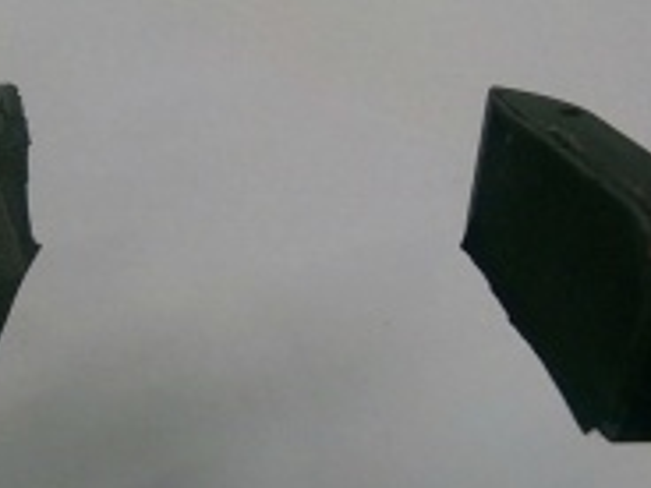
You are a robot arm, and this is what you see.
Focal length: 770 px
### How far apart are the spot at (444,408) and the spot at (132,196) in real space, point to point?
80 mm

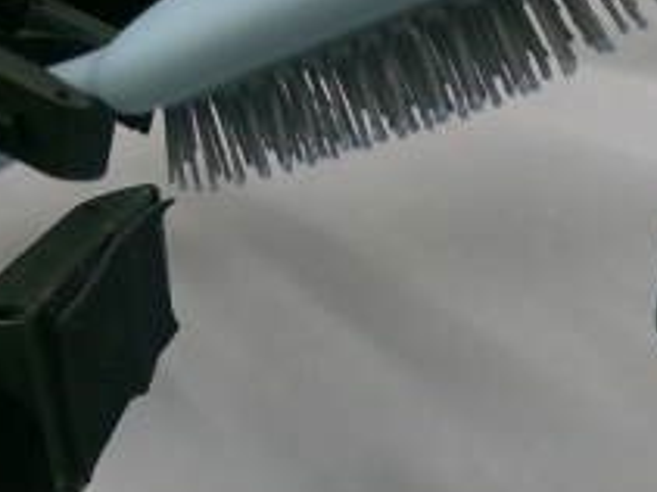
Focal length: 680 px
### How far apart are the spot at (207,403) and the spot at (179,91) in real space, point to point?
90 mm

